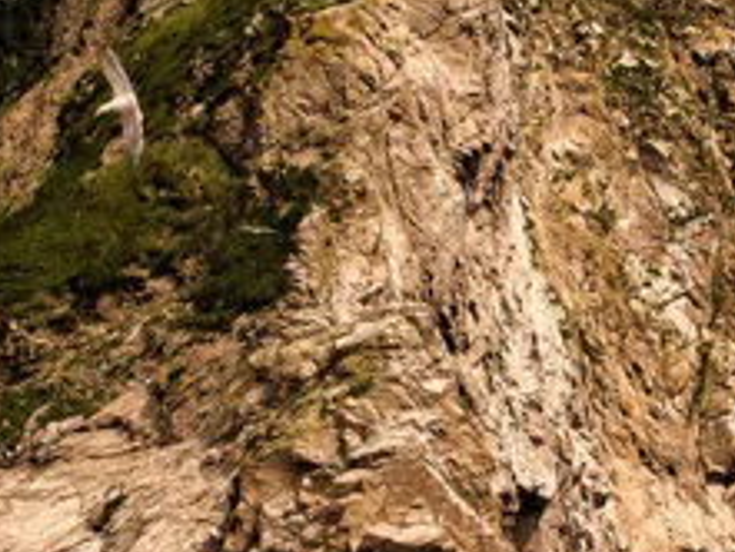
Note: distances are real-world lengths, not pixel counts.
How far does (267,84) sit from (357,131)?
4.70 m

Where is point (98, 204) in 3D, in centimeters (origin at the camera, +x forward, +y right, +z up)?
(6049, -1165, 317)

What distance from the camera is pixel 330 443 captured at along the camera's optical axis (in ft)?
133

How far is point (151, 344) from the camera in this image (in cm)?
5238

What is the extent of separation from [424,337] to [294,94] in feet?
58.2

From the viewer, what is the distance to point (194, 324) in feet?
170

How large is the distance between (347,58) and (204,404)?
19.8 m

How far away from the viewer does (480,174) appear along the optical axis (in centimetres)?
6896

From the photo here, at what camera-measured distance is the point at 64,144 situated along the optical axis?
75.0 metres

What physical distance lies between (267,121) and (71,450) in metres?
17.3

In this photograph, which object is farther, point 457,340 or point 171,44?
point 171,44

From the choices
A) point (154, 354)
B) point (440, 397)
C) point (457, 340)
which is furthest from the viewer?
point (457, 340)

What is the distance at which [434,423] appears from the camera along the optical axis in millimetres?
42321

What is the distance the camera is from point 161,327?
174 ft

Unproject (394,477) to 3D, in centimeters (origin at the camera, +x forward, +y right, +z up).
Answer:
(3961, 83, -594)

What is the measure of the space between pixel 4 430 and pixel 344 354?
46.6 ft

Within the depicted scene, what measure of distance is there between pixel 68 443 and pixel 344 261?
12157 mm

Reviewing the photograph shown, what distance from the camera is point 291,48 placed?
201 ft

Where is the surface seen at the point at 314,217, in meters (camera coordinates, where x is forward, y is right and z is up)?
(53.59, -2.04, 2.33)

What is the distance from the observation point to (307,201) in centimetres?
5453

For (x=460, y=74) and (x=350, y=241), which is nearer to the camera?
(x=350, y=241)

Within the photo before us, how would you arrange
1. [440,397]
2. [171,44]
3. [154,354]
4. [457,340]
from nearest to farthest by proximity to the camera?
1. [440,397]
2. [154,354]
3. [457,340]
4. [171,44]

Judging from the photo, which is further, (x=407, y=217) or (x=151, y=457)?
(x=407, y=217)
